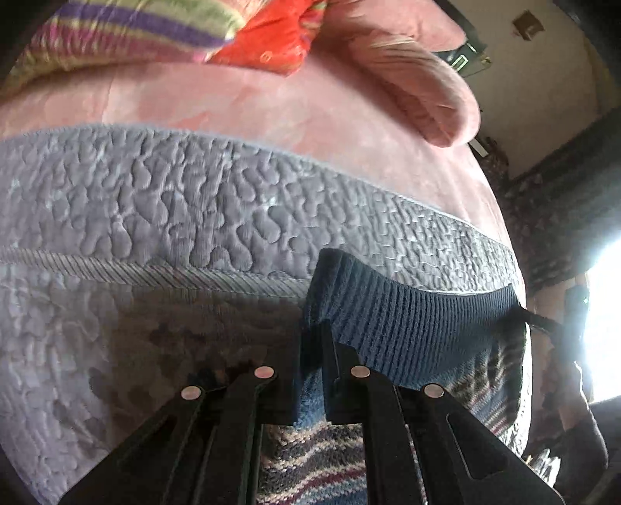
Input: Could you estimate how far the spot at (215, 173) is from the camera? No need to be exact. Reply in plain English.
Output: About 197 mm from the camera.
Input: how far between the spot at (314, 416) and the spot at (139, 235)
No need to be exact. Reply in plain English.
Output: They're about 183 mm apart.
Input: Along the viewing direction, how far away is the spot at (150, 126)? No need to be exact. Reply in plain English.
Output: That's 178 mm.
Input: How far into the scene is the spot at (139, 235), counting from the camera? No need to be exact. Reply in plain English.
Output: Its depth is about 150 mm.
